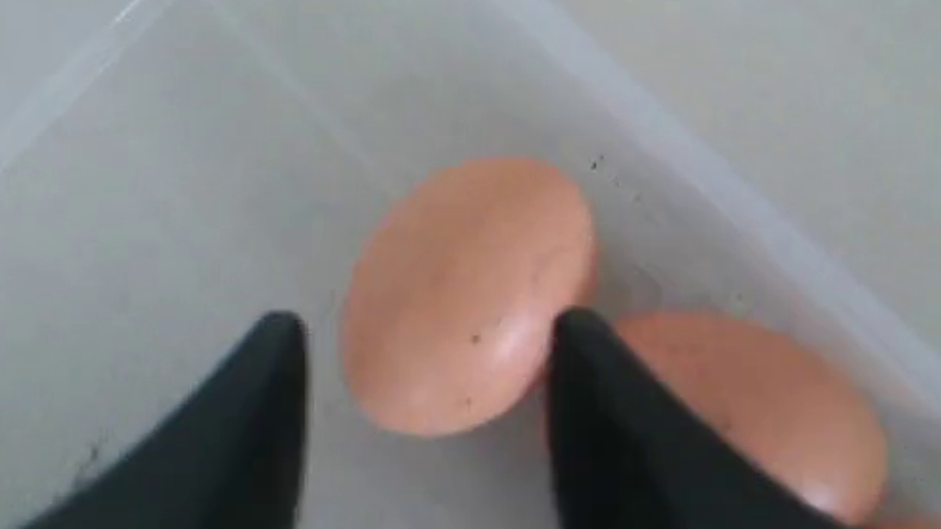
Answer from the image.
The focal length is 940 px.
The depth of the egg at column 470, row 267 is 0.17 meters.
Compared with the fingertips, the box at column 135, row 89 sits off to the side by 0.07 meters left.
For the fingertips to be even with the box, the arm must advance 0.12 meters.
